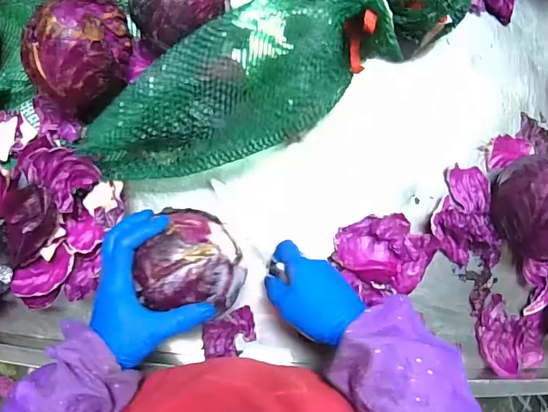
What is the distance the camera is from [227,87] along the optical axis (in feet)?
1.328

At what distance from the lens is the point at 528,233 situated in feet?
1.417

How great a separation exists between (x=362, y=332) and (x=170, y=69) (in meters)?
0.271

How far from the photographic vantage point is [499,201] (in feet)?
1.529

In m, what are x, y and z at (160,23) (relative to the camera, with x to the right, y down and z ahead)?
(-0.099, -0.169, 0.394)

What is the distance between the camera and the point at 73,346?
0.346m

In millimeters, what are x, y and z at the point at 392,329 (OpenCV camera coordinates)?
(105, 105, 387)

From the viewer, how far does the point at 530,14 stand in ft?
1.641

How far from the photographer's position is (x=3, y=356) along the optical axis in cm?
43.4

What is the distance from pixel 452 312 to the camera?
506mm

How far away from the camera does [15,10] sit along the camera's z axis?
438 millimetres

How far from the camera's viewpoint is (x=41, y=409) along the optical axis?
0.312m

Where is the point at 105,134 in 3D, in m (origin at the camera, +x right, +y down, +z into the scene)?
(-0.148, -0.067, 0.394)
